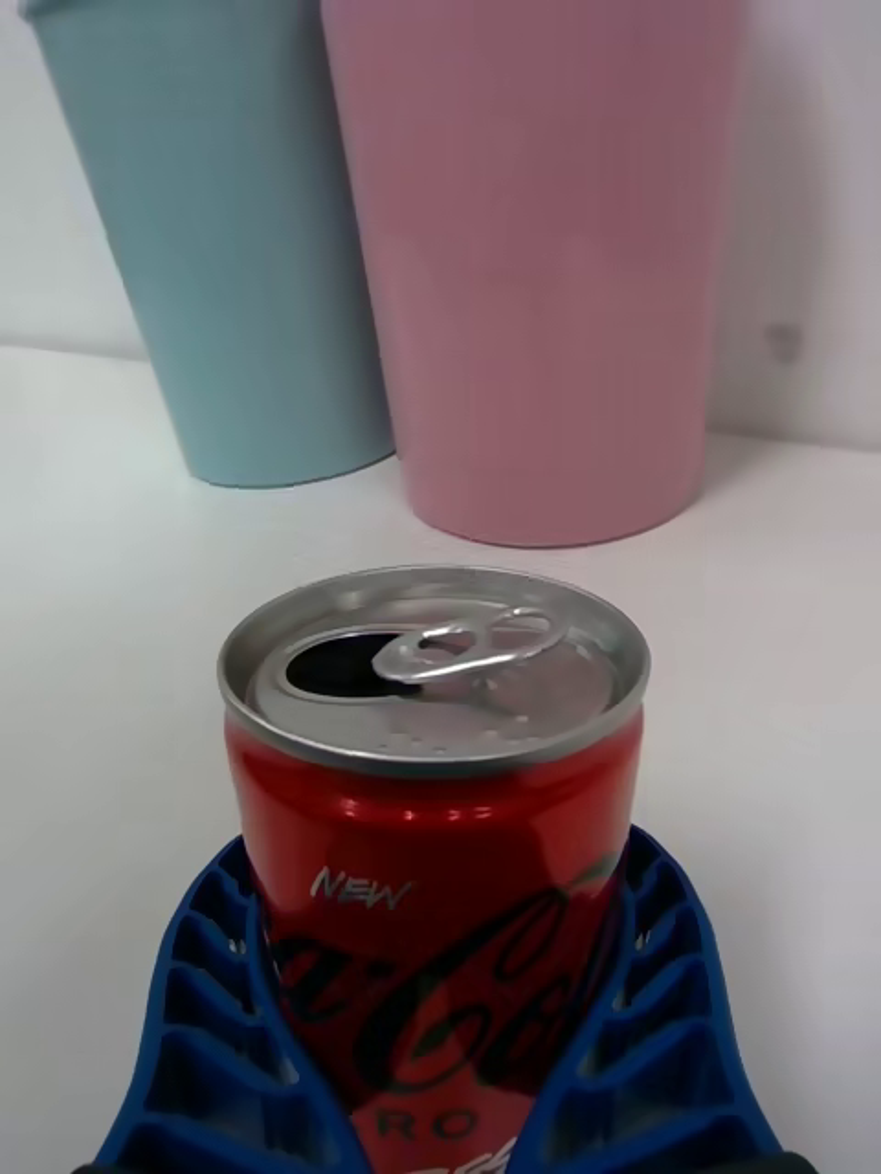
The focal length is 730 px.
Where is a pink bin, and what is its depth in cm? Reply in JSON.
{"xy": [540, 233], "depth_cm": 24.1}
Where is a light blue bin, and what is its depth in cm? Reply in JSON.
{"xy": [219, 177], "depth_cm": 30.7}
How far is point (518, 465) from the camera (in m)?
0.29
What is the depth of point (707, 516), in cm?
31.8
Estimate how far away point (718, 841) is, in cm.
18.2
